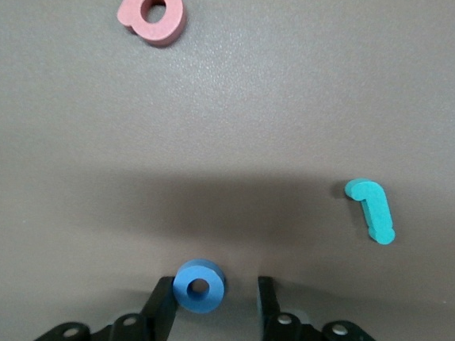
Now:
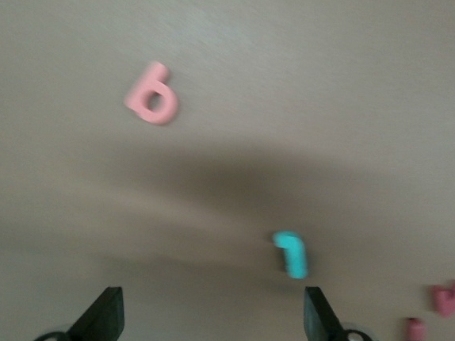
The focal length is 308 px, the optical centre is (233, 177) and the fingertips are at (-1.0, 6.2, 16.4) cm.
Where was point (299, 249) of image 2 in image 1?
[380, 200]
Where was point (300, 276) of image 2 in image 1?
[388, 240]
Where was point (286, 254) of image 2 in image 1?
[366, 210]
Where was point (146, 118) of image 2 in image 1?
[145, 35]
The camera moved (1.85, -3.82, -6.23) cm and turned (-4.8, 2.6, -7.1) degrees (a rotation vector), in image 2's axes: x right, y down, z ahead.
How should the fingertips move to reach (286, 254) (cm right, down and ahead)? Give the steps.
In image 1: (366, 210)
Lens distortion: small
With the camera's turn undone = (366, 210) rotated by (4.8, -2.6, 7.1) degrees = (345, 199)
Parallax in x = 345 - 286 = 59 px
Pixels from centre = 345 - 233 = 112 px
Depth = (focal length · move right - pixels from centre · move ahead) / parallax = (308 · 1.85 - 112 · (-6.23)) / 59 = (569.8 - (-697.76)) / 59 = 1267.56 / 59 = 21.5 cm
Right of the camera = (x - centre x) · depth / focal length = (286 - 233) · 21.5 / 308 = 3.7 cm
Down from the camera = (y - centre y) · depth / focal length = (254 - 177) · 21.5 / 308 = 5.4 cm
Offset = (right, down, depth) - fingertips = (3.7, 5.4, 21.5) - (-1.0, 6.2, 16.4) = (4.7, -0.8, 5.1) cm
Between the fingers? no
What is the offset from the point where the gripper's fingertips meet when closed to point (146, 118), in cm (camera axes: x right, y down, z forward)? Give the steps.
In image 1: (145, 35)
Lens distortion: small
With the camera's turn undone = (145, 35) rotated by (4.8, -2.6, 7.1) degrees = (146, -11)
Parallax in y = -11 - 118 = -129 px
Pixels from centre = -11 - 177 = -188 px
Depth = (focal length · move down - pixels from centre · move ahead) / parallax = (308 · (-3.82) - (-188) · (-6.23)) / (-129) = (-1176.56 - 1171.24) / (-129) = -2347.8 / (-129) = 18.2 cm
Right of the camera = (x - centre x) · depth / focal length = (146 - 233) · 18.2 / 308 = -5.1 cm
Down from the camera = (y - centre y) · depth / focal length = (118 - 177) · 18.2 / 308 = -3.5 cm
Offset = (right, down, depth) - fingertips = (-5.1, -3.5, 18.2) - (-1.0, 6.2, 16.4) = (-4.1, -9.7, 1.8) cm
Between the fingers? no
